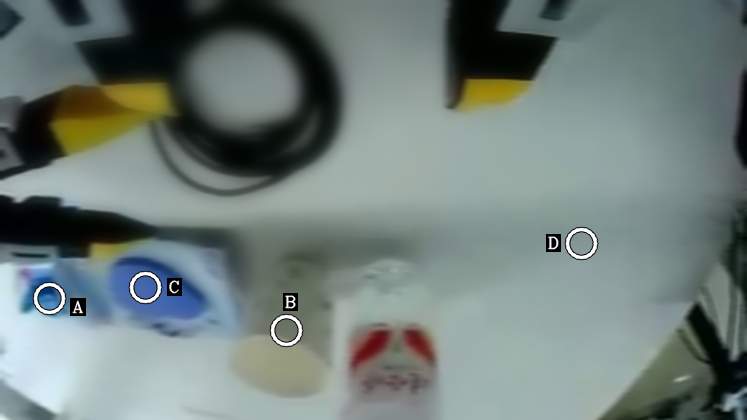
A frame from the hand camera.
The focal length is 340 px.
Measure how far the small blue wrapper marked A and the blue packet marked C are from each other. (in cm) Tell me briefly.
The distance is about 17.4 cm.
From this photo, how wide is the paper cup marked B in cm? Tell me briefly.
The paper cup marked B: about 5.1 cm.
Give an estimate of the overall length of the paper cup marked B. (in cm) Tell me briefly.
Maybe 9.6 cm.
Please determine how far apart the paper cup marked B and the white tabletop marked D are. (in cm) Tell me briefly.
Estimated: 22.1 cm.
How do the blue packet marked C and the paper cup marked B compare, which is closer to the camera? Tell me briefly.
Should be the paper cup.
